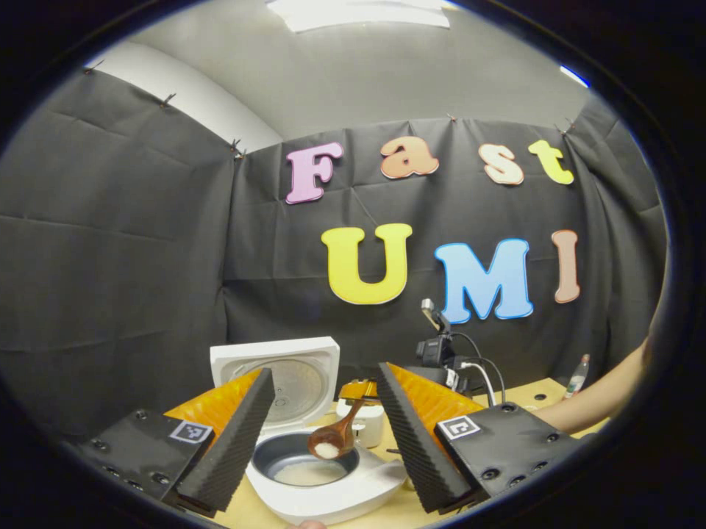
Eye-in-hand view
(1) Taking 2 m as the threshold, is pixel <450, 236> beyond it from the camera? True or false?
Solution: False.
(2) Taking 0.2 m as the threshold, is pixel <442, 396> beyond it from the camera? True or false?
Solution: False.
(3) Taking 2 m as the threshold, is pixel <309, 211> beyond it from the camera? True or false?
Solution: False.
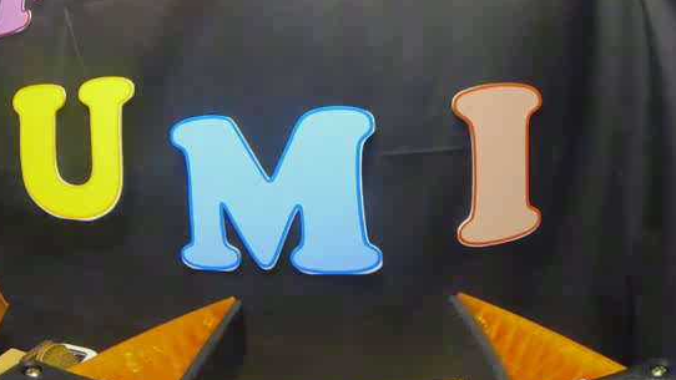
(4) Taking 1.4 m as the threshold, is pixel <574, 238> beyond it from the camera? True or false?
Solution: False.
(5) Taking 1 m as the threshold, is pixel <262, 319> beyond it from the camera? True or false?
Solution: False.
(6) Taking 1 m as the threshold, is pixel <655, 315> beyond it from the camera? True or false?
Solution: False.
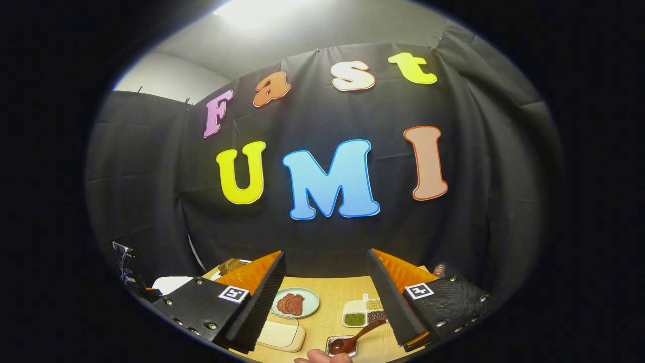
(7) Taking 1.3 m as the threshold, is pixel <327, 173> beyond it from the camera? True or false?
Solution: False.
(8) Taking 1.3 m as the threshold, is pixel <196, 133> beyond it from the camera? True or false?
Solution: False.
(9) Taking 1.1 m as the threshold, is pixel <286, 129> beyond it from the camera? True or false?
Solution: False.
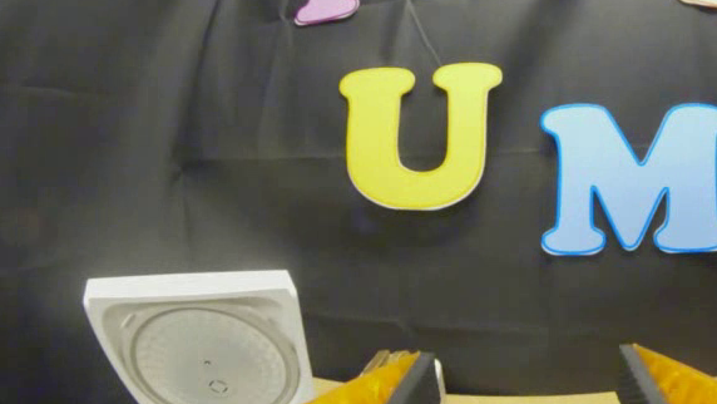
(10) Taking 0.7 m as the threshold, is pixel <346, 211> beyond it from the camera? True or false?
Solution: True.
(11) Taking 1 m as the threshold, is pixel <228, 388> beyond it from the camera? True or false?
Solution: False.
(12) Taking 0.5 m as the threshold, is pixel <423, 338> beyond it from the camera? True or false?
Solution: True.
